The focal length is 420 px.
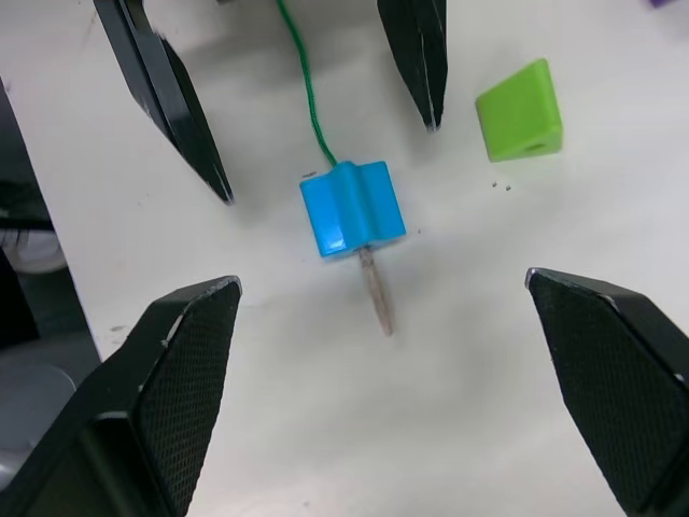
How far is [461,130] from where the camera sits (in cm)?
18.0

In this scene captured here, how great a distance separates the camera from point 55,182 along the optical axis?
0.171 meters

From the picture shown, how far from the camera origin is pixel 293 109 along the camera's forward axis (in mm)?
178

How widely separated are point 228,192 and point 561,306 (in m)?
0.099

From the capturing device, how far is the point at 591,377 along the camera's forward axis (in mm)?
77

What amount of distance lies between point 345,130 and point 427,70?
0.167 ft

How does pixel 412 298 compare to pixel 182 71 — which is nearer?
pixel 182 71

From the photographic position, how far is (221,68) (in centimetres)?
17.9

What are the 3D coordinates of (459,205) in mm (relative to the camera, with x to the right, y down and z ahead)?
(47, -21, 174)

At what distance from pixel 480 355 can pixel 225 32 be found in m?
0.171

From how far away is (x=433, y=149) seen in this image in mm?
178

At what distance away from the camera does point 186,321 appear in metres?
0.071

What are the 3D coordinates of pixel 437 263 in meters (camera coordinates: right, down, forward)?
(0.037, 0.003, 0.169)

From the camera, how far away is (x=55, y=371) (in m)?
0.270

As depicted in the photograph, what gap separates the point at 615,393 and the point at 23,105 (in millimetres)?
226

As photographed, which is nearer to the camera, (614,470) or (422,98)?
(614,470)

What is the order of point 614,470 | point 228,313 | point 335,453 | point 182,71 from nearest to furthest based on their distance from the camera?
1. point 614,470
2. point 228,313
3. point 182,71
4. point 335,453

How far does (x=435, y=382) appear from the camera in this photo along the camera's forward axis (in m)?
0.159

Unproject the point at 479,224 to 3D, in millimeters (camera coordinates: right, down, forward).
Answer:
(55, -12, 173)

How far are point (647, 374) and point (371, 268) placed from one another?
11.2 centimetres

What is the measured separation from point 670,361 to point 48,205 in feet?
0.667

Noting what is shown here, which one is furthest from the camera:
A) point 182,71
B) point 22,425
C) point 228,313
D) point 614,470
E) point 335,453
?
point 22,425

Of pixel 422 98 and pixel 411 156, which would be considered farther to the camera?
pixel 411 156
